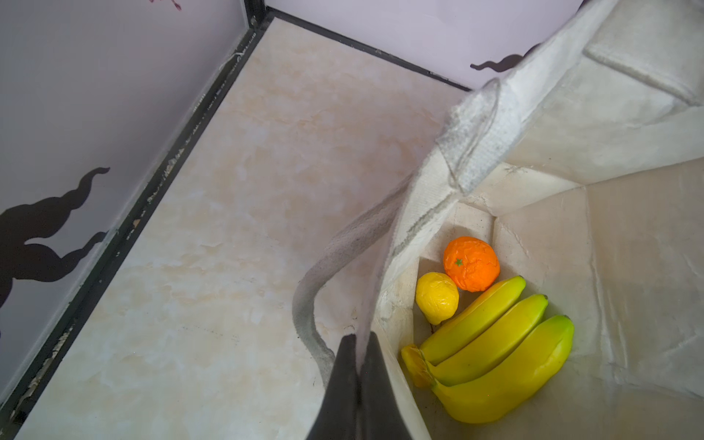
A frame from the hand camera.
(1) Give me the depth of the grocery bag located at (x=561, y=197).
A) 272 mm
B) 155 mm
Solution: A)
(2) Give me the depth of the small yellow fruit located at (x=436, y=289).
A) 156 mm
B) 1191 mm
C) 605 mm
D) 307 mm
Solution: D)
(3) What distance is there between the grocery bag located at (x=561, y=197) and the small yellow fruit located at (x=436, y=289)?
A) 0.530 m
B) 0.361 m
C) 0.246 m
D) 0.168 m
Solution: D)
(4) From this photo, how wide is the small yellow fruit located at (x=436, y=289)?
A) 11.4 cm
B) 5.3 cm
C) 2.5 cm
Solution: B)
